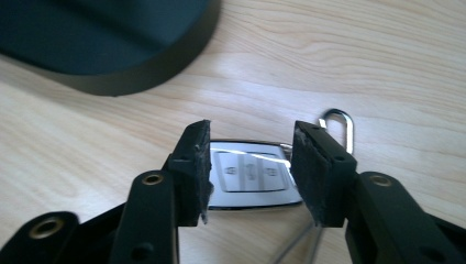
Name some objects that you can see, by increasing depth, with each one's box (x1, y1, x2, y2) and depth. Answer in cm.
- silver car key fob: [209, 140, 301, 210]; 13.1 cm
- metal carabiner clip: [319, 109, 355, 154]; 15.3 cm
- black plastic base: [0, 0, 220, 96]; 17.4 cm

